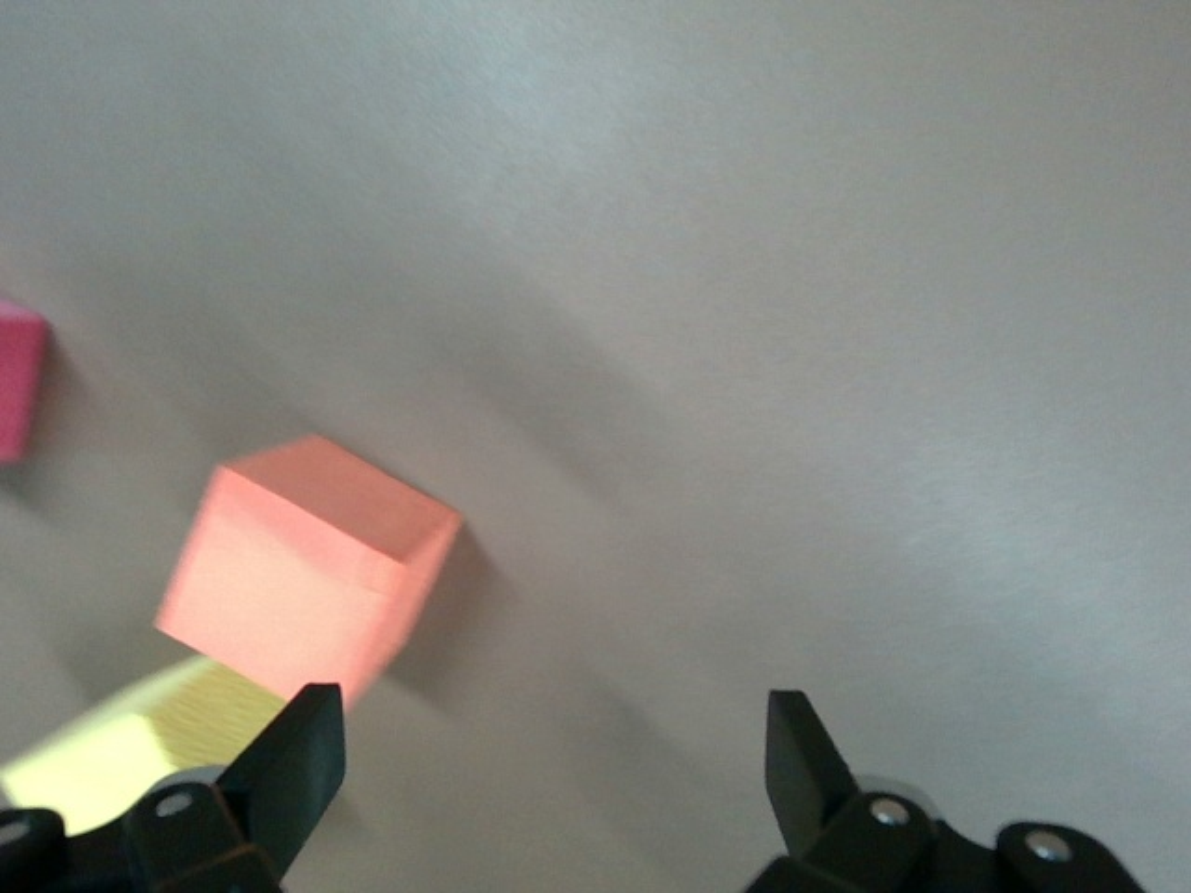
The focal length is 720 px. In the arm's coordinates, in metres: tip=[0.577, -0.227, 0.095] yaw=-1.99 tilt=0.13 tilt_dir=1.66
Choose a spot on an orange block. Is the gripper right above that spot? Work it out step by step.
Orange block: pixel (311, 557)
Going straight down, the gripper lands at: (604, 583)
Gap right in the image ≈ -0.081 m
Gap up in the image ≈ 0.025 m
Image right, in the arm's axes = (cos(yaw), sin(yaw)) = (cos(-1.99), sin(-1.99)) = (-0.407, -0.913)
Image up, in the arm's axes = (-sin(yaw), cos(yaw)) = (0.913, -0.407)
Move = gap right × image right + gap up × image up = -0.081 × (-0.407, -0.913) + 0.025 × (0.913, -0.407) = (0.056, 0.064) m
Goal = tip + move = (0.577, -0.227) + (0.056, 0.064) = (0.633, -0.163) m
Distance to move = √(0.056² + 0.064²) = 0.085 m
Lined up (within 0.02 m)? 0.085 ≥ 0.02, so no
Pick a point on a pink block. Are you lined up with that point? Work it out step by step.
Pink block: pixel (23, 326)
Going straight down, the gripper lands at: (604, 583)
Gap right in the image ≈ -0.217 m
Gap up in the image ≈ 0.097 m
Image right, in the arm's axes = (cos(yaw), sin(yaw)) = (cos(-1.99), sin(-1.99)) = (-0.407, -0.913)
Image up, in the arm's axes = (-sin(yaw), cos(yaw)) = (0.913, -0.407)
Move = gap right × image right + gap up × image up = -0.217 × (-0.407, -0.913) + 0.097 × (0.913, -0.407) = (0.177, 0.159) m
Goal = tip + move = (0.577, -0.227) + (0.177, 0.159) = (0.754, -0.068) m
Distance to move = √(0.177² + 0.159²) = 0.238 m
Lined up (within 0.02 m)? 0.238 ≥ 0.02, so no
